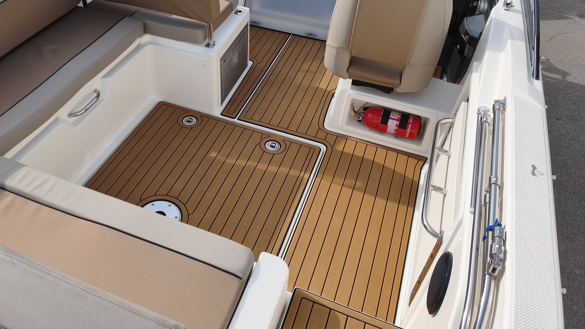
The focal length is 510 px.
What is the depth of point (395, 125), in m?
2.475
